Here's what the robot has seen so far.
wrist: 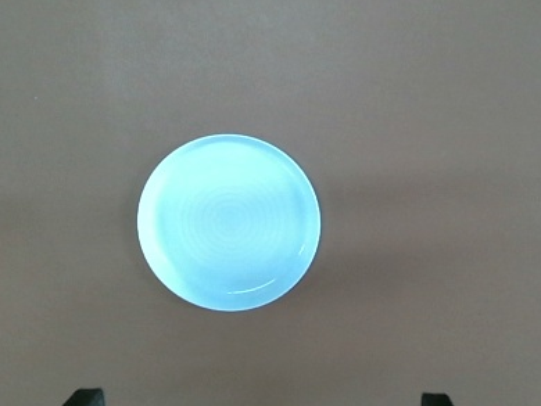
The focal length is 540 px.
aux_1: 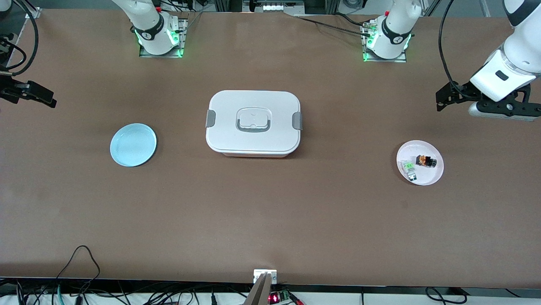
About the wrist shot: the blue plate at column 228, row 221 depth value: 56.2 cm
